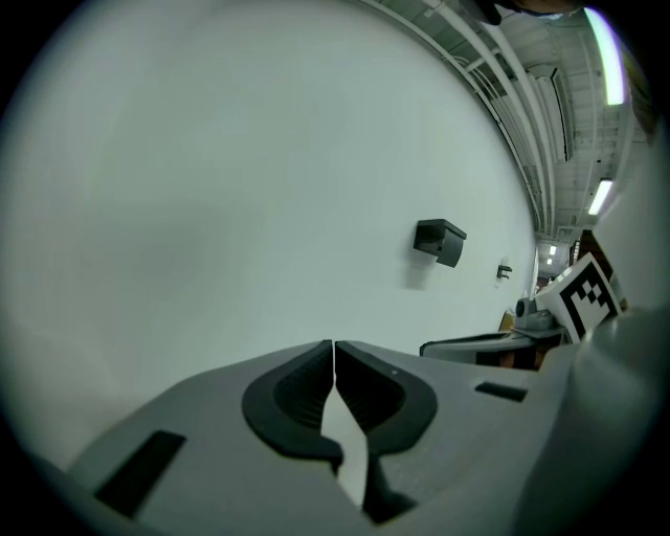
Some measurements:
| depth to the spot at pixel (220, 292) | 0.317 m. |
| depth order the spot at pixel (359, 186) vs the spot at pixel (210, 263) - farther | The spot at pixel (359, 186). |
| Euclidean the spot at pixel (416, 198)–the spot at pixel (359, 186) | 0.223 m. |
| how much farther the spot at pixel (416, 198) is than the spot at pixel (191, 277) | 0.191 m. |
| camera range to the spot at pixel (228, 184) | 0.288 m. |
| sensor-to-spot at pixel (363, 170) distance | 0.396 m. |
